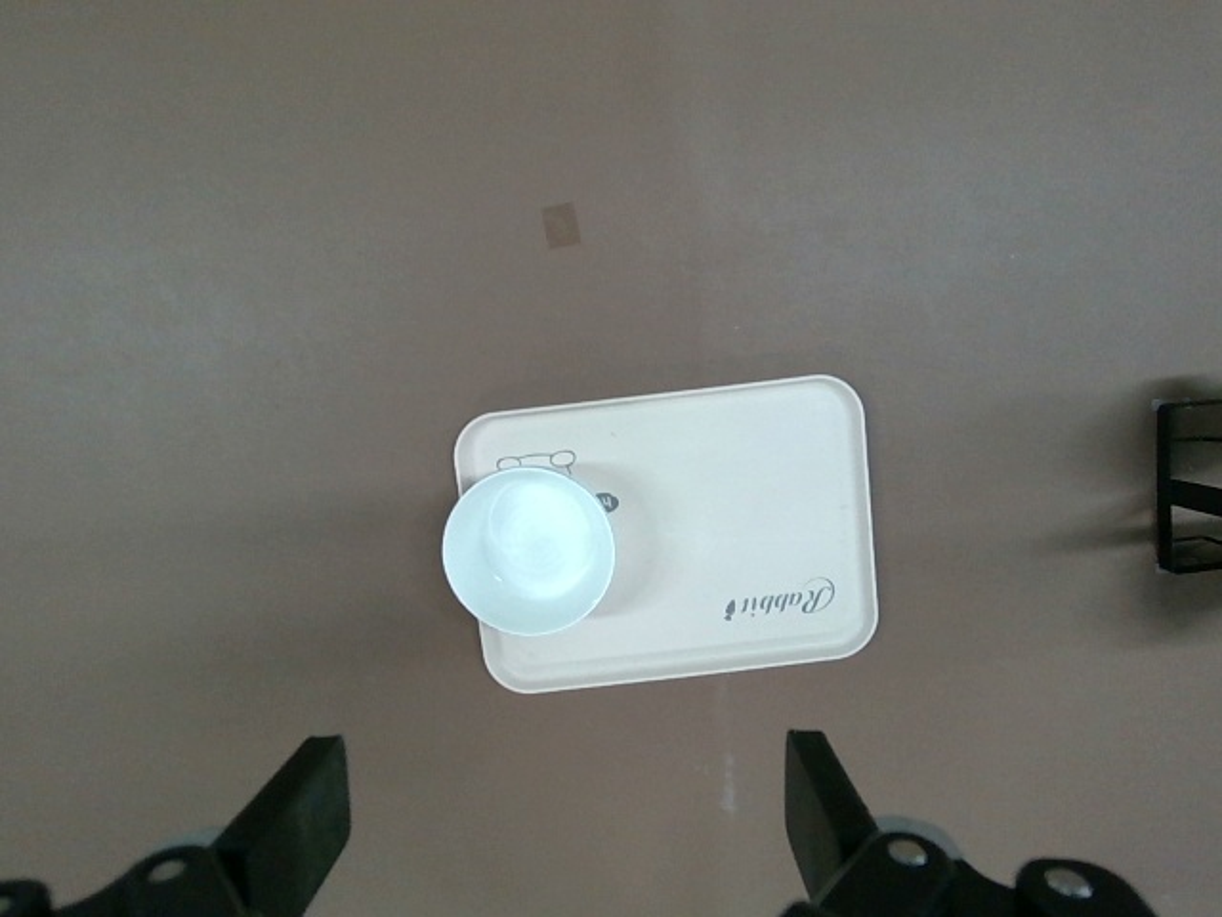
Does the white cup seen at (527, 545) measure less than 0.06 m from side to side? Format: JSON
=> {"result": false}
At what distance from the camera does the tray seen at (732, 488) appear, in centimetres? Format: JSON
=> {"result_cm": 56.2}
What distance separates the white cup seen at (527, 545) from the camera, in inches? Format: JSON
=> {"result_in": 21.8}
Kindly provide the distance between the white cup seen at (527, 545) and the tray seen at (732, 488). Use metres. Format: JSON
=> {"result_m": 0.160}
